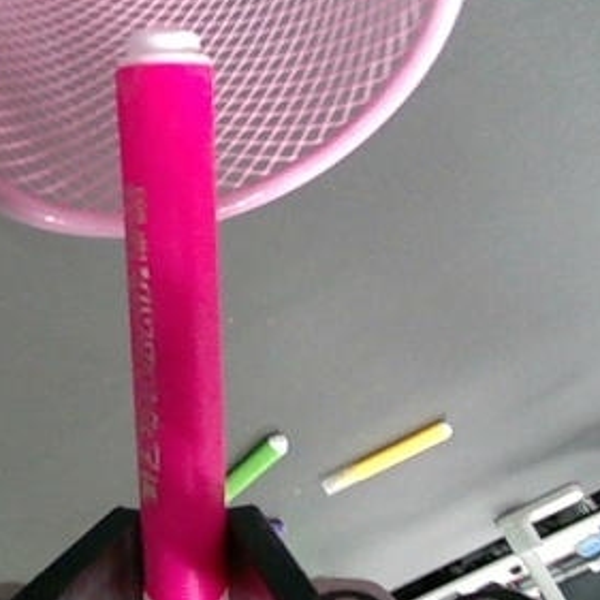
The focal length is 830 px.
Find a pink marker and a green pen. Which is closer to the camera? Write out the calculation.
Pink marker: pixel (163, 71), depth ≈ 11.6 cm
Green pen: pixel (272, 449), depth ≈ 61.3 cm
Comparison: 11.6 < 61.3
Answer: pink marker
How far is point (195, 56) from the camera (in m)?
0.118
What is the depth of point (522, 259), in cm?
50.7
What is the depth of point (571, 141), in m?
0.405
